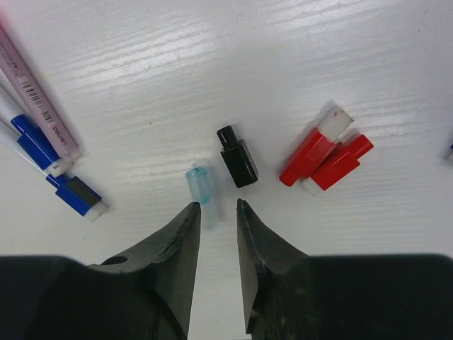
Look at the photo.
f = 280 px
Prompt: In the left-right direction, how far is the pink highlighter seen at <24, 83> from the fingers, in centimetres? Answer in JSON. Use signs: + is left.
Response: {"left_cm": 10.6}

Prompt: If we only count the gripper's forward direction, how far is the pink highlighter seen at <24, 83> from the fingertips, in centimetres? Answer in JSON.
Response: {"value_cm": 5.4}

